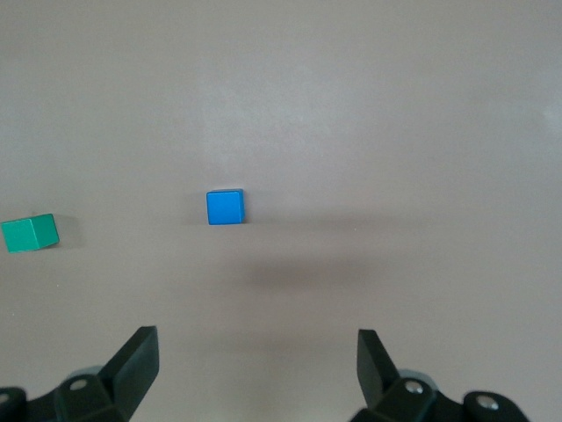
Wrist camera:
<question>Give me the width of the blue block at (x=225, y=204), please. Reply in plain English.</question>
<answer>I'd put it at 0.054 m.</answer>
